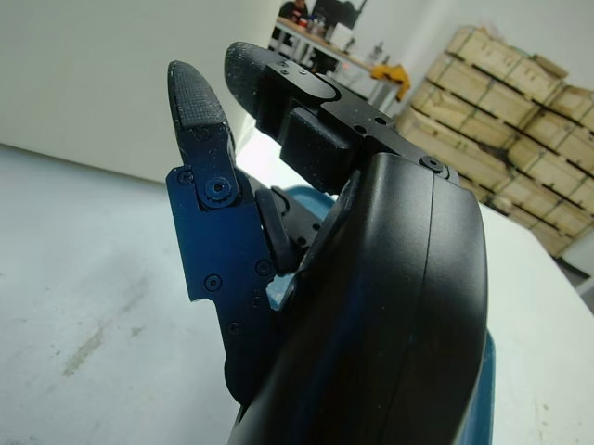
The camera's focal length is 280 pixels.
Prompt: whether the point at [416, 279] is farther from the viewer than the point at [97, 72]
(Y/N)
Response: N.

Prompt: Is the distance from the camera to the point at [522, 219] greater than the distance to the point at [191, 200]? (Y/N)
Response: Y.

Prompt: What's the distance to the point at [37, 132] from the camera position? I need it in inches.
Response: Around 7.4 in.

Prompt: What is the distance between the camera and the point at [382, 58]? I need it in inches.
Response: Around 129.8 in.

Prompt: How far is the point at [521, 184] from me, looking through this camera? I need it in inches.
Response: Around 107.5 in.

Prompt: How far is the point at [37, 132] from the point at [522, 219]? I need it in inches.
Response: Around 144.9 in.

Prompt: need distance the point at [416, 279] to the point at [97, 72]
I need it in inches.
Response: Around 8.3 in.

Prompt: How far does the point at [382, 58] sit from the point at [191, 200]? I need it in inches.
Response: Around 153.8 in.

